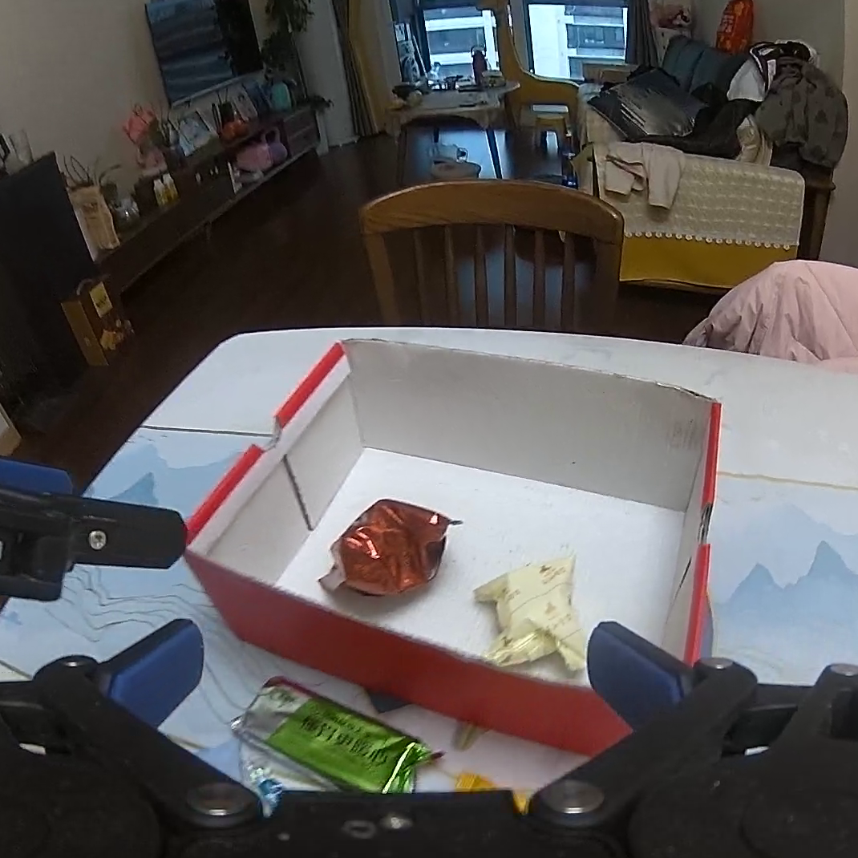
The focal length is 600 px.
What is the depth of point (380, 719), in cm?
32.4
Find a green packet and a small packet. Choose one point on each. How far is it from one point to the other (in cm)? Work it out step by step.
Green packet: pixel (354, 753), depth ≈ 30.8 cm
Small packet: pixel (532, 597), depth ≈ 33.5 cm
Offset in the image plane ≈ 13.2 cm
Depth offset = 33.5 − 30.8 = 2.7 cm
Distance = √(offset in the image plane² + depth offset²) = √(13.2² + 2.7²) = 13.5 cm
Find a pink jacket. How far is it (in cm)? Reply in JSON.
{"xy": [840, 318], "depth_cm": 59.6}
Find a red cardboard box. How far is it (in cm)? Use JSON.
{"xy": [551, 459], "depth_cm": 43.5}
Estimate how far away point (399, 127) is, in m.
2.963
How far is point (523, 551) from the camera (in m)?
0.413
